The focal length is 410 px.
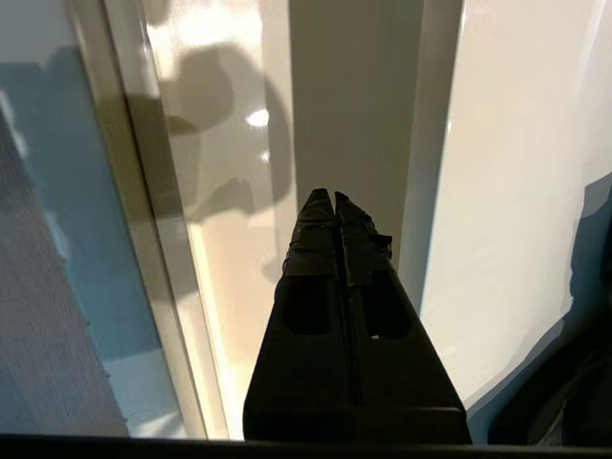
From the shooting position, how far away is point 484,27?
10.1 centimetres

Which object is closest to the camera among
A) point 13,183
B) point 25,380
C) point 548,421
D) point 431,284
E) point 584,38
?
point 584,38

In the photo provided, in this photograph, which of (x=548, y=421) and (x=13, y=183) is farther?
(x=13, y=183)

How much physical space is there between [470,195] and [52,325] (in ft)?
2.050

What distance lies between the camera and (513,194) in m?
0.132

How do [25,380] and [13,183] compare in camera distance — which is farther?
[25,380]

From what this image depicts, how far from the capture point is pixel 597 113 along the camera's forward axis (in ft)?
0.417

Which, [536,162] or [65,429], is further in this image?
[65,429]

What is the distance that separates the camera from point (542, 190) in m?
0.135

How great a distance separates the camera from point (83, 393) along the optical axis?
64.4 centimetres

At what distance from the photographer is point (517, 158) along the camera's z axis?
0.409 ft

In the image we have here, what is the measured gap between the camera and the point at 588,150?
0.438 feet

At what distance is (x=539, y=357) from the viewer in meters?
0.188

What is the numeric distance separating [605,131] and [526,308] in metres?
0.072

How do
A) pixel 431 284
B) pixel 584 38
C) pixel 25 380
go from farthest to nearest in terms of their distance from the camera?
1. pixel 25 380
2. pixel 431 284
3. pixel 584 38

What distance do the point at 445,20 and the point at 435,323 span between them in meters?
0.099

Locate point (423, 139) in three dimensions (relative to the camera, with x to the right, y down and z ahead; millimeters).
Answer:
(34, -26, 120)

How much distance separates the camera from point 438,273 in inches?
5.38

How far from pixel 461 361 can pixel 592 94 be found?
0.348ft

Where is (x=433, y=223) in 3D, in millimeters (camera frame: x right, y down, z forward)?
(38, -2, 125)

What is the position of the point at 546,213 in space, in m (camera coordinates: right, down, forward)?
(0.082, -0.006, 0.142)

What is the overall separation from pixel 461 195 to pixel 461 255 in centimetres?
2.3

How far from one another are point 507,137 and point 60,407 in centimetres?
75.8
